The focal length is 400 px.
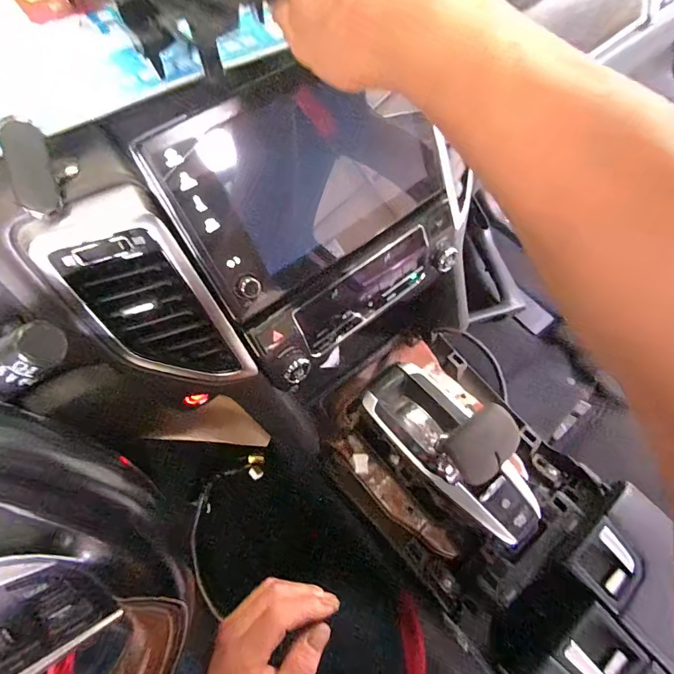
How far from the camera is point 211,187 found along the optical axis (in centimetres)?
27.2

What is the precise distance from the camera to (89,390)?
0.330 metres

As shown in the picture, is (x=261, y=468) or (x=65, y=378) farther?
(x=261, y=468)

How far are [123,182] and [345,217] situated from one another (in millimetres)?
164

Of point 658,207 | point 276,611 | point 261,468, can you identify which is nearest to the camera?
point 658,207

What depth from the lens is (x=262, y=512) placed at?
0.803 metres

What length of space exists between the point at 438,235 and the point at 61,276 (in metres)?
0.316

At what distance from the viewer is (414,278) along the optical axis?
406mm

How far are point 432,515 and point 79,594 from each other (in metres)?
0.381

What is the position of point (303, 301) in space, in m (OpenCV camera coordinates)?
(-0.028, -0.030, 0.338)

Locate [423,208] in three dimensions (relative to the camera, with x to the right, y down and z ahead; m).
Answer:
(0.080, -0.119, 0.371)

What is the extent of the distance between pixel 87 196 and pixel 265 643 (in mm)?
335

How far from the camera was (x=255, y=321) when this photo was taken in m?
0.323

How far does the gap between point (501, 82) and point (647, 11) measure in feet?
2.046

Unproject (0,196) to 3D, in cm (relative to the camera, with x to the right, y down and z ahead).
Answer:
(-22.1, -9.2, 26.2)

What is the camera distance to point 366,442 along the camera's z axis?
507mm

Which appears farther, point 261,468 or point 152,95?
point 261,468

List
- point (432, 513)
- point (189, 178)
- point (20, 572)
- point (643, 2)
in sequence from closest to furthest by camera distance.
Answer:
point (20, 572)
point (189, 178)
point (432, 513)
point (643, 2)

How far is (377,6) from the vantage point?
17.6 cm

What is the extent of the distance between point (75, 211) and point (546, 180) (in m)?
0.279

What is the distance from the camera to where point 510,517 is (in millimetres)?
401

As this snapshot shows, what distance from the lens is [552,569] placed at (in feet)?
1.332

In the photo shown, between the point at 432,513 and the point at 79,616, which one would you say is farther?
the point at 432,513
